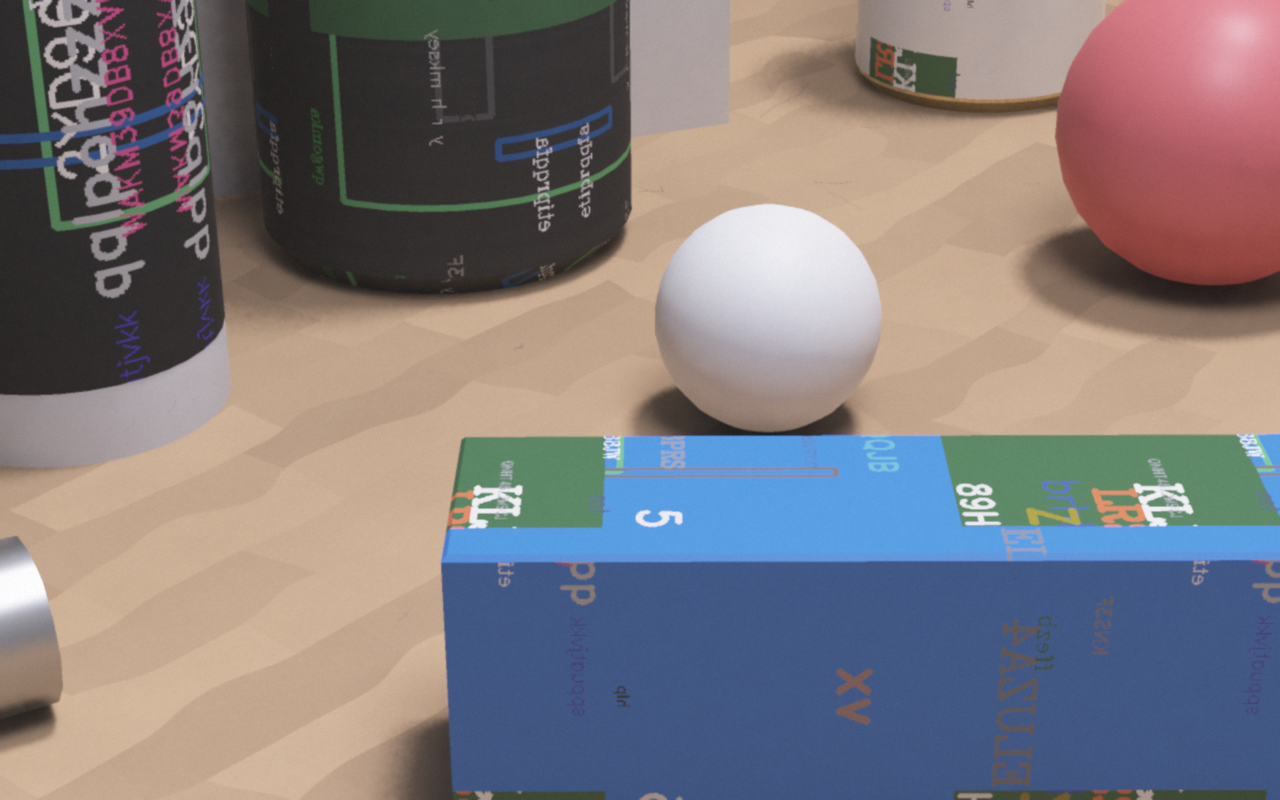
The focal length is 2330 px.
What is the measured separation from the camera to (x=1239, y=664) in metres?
0.314

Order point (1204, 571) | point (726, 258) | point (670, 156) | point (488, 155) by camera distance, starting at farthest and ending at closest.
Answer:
point (670, 156), point (488, 155), point (726, 258), point (1204, 571)

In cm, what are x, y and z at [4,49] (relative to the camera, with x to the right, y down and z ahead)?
(-10.9, -6.0, 39.9)

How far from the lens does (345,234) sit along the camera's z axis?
19.62 inches

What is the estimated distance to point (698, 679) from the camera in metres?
0.316

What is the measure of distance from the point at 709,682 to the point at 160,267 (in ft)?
0.530

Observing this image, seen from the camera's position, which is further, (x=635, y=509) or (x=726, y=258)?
(x=726, y=258)

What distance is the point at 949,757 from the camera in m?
0.321

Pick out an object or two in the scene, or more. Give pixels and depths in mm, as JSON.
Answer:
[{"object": "ball", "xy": [768, 318], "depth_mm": 419}]

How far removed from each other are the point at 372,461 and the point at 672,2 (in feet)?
0.638

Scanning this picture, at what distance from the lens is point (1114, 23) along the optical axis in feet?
1.598

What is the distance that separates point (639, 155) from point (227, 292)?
0.404 ft

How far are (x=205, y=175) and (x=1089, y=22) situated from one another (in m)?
0.267

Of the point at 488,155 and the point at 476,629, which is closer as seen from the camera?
the point at 476,629

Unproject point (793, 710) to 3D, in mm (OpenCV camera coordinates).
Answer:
(21, 42, 318)

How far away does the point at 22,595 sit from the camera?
34.8cm

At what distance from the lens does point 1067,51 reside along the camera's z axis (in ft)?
1.987

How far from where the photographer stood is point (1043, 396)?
1.504ft
